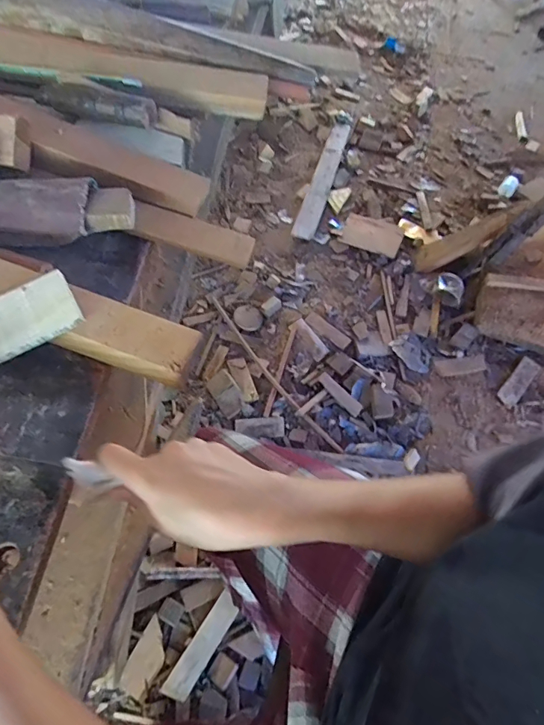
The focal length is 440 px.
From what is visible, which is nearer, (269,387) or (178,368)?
(178,368)

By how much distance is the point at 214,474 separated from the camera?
0.302 metres

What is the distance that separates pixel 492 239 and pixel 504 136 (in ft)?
3.231

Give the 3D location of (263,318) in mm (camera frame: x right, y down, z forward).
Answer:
(-25, -131, 1289)

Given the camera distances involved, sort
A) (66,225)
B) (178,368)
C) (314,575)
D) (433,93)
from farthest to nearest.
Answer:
(433,93) → (314,575) → (66,225) → (178,368)

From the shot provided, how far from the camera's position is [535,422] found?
3.805 ft

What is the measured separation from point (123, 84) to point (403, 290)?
100.9cm

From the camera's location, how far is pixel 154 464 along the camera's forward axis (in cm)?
30.4

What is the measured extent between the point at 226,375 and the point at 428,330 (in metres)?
0.591

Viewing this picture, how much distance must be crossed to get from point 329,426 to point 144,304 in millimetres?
710

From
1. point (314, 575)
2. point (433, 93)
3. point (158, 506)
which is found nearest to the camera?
point (158, 506)

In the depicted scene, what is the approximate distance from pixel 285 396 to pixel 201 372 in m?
0.245

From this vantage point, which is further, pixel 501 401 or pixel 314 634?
pixel 501 401

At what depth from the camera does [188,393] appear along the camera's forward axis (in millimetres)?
1169

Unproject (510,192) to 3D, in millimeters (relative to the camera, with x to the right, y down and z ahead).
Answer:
(910, -648, 1673)

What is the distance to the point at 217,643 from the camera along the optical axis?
893 mm

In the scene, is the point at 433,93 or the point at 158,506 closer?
the point at 158,506

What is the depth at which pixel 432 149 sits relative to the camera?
1798 mm

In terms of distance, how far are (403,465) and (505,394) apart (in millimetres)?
372

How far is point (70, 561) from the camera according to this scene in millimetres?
401

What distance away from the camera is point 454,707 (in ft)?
0.791

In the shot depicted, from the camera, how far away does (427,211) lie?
60.73 inches

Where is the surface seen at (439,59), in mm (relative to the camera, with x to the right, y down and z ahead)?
(847, -1536, 2226)
